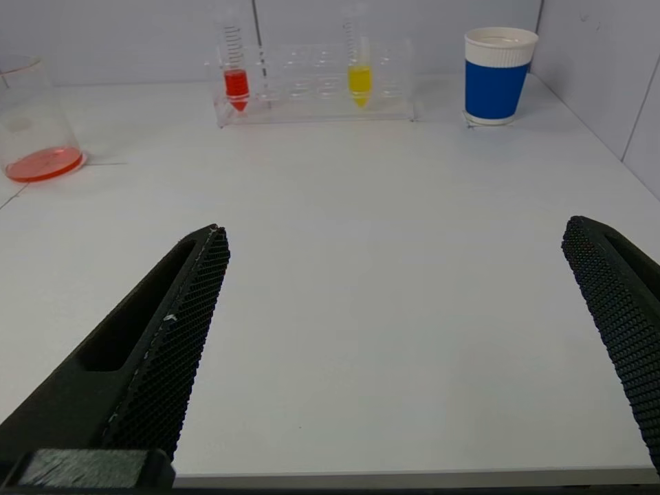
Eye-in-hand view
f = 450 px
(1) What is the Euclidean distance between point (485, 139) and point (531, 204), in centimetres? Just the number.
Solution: 13.2
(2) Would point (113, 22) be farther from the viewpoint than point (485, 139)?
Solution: Yes.
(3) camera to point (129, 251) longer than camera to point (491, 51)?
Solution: No.
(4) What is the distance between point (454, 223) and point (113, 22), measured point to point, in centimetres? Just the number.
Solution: 58.3
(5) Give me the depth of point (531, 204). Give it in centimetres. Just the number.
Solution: 37.5
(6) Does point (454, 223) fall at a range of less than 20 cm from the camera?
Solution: No.
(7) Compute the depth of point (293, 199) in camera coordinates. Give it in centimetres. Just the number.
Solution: 40.8
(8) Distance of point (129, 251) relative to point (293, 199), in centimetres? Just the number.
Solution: 14.1
